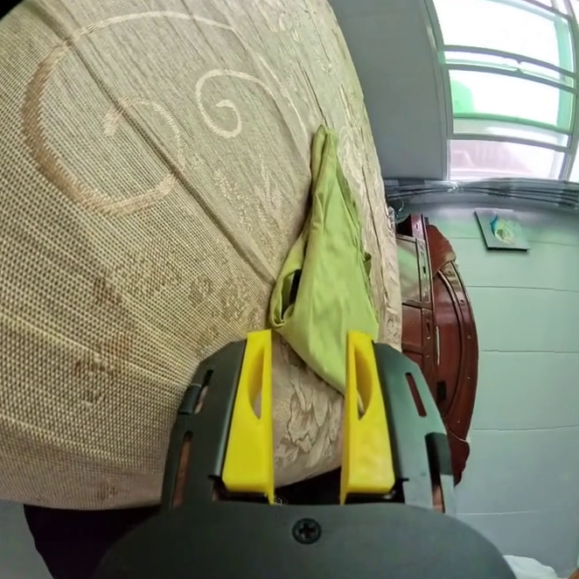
The estimated depth of the surface at column 158, row 325 from the camera is 5.6 inches.
The surface at column 265, row 299 sits 10.5 inches from the camera.
The estimated depth of the surface at column 190, row 146 from the camera is 7.1 inches.
The Euclidean distance from the surface at column 485, row 481 to the surface at column 190, row 146 measures 89.7 inches.
Of the surface at column 429, row 235 and the surface at column 475, row 462, the lower depth value goes to the surface at column 475, row 462.
